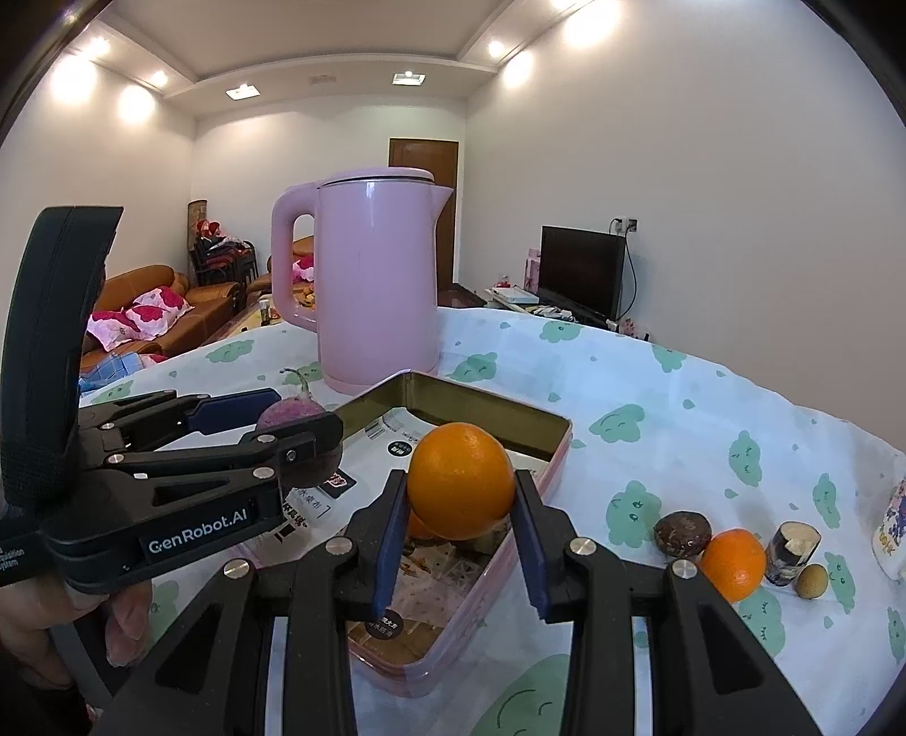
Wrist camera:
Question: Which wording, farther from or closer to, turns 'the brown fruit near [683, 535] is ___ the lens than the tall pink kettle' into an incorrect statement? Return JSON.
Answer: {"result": "farther from"}

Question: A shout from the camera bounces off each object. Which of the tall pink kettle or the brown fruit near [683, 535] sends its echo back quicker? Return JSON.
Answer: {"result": "the brown fruit"}

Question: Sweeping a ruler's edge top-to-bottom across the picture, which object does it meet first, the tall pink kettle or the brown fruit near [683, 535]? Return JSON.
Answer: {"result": "the tall pink kettle"}

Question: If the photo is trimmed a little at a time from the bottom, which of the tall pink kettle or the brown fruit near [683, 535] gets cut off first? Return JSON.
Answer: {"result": "the brown fruit"}

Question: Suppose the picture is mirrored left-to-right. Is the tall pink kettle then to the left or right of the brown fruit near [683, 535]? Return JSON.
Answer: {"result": "right"}

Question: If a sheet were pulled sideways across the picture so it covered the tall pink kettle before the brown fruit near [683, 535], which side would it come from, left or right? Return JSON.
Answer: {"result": "left"}

